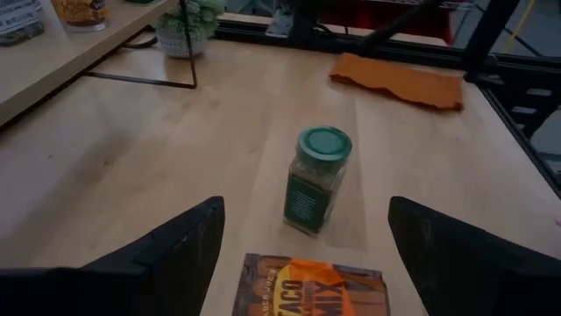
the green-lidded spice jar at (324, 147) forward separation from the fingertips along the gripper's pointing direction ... 11.9 centimeters
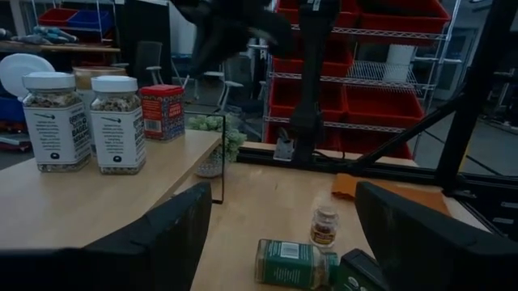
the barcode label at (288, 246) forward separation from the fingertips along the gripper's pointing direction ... 19.1 centimeters
